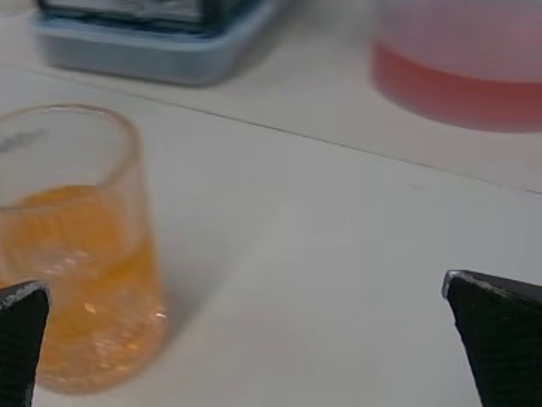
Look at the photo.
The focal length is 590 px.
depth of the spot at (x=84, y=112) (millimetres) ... 218
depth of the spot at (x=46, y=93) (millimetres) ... 427
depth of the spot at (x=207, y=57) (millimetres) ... 423
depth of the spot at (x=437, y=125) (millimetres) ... 397
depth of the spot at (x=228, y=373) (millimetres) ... 235
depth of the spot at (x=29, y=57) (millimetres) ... 479
